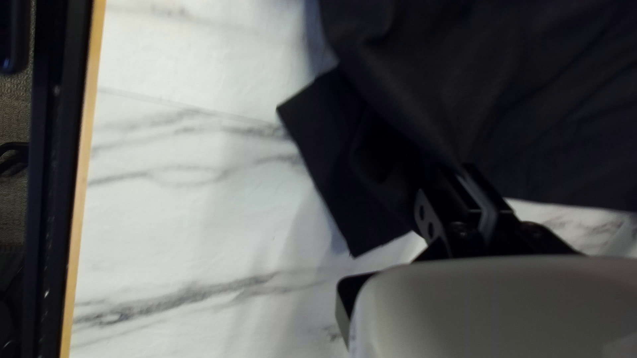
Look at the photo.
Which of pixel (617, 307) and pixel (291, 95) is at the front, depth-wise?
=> Pixel (617, 307), by the look of it.
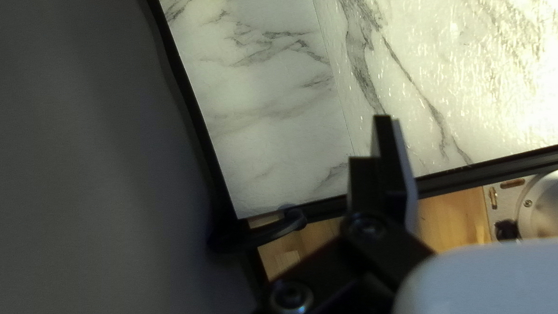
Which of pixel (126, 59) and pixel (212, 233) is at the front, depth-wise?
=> Pixel (126, 59), by the look of it.
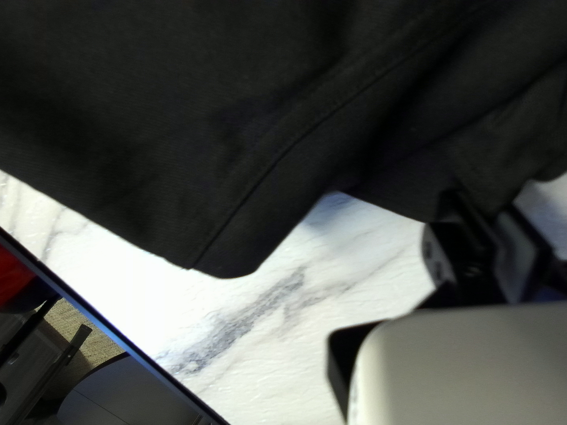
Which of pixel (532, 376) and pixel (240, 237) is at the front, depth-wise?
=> Pixel (532, 376), by the look of it.
